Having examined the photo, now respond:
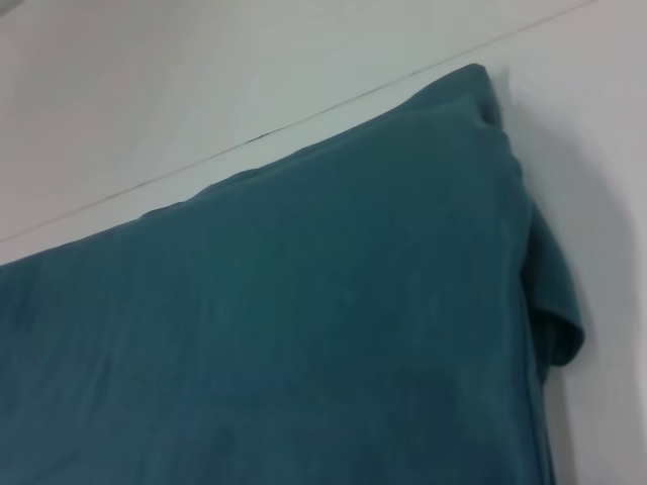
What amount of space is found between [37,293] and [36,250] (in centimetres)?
5.7

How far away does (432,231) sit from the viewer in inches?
10.37

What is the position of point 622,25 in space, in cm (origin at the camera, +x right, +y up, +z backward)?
(14.2, 10.6, -29.9)

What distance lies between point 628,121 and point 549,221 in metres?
0.057

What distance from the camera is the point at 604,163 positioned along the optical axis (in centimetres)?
26.1

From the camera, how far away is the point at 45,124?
25.45 inches

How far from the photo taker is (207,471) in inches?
10.91

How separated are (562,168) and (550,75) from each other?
0.202 ft

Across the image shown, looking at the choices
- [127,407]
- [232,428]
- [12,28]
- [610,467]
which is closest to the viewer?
[610,467]

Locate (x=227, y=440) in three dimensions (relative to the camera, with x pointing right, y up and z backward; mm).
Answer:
(-46, -89, -281)

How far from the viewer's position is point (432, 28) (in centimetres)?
38.1

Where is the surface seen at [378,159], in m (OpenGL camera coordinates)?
(0.024, 0.042, -0.297)

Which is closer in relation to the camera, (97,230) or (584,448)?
(584,448)

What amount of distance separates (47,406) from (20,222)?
0.228 meters

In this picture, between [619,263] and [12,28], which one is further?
[12,28]

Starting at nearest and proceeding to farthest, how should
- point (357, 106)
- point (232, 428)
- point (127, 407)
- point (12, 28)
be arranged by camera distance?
point (232, 428)
point (127, 407)
point (357, 106)
point (12, 28)

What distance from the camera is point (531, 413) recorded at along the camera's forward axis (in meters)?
0.207

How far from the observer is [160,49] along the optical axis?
595 millimetres

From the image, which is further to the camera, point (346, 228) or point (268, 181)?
point (268, 181)

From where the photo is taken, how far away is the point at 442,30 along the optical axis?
1.227 ft

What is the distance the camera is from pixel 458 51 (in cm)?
35.5

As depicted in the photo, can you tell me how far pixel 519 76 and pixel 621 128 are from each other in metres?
0.069

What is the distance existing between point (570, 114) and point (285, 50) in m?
0.246
